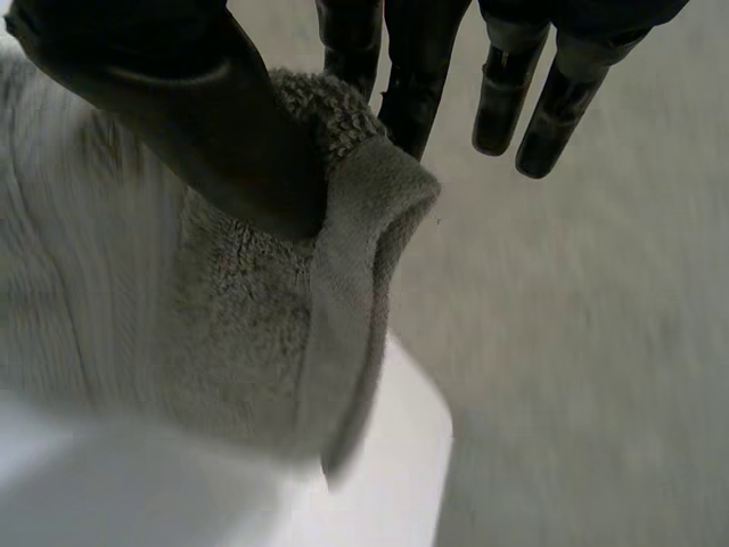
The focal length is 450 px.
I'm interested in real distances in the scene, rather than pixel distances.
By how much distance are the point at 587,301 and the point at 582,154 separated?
0.567 ft

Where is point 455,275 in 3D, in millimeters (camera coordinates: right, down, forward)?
(122, 7, 578)

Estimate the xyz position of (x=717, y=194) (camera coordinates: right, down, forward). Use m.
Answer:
(0.383, -0.081, 0.478)

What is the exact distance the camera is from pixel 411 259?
592 mm

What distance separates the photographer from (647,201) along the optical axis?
0.499 meters

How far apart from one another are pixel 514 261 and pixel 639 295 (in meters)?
0.145

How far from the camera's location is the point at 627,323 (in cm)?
52.7

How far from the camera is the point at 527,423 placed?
0.585 meters

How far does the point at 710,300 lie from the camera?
496mm

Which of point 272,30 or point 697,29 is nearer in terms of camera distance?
point 697,29

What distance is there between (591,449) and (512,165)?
1.218 feet

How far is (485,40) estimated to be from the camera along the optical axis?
519 millimetres

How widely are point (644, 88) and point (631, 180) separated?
0.322ft

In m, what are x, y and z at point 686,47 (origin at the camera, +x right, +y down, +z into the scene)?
(0.340, -0.232, 0.464)

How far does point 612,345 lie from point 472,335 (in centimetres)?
16.5

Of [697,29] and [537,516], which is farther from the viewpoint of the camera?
[537,516]

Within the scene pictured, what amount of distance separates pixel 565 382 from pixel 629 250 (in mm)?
178

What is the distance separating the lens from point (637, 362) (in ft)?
1.741

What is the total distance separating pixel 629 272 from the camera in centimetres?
51.7

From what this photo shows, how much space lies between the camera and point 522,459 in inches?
23.46
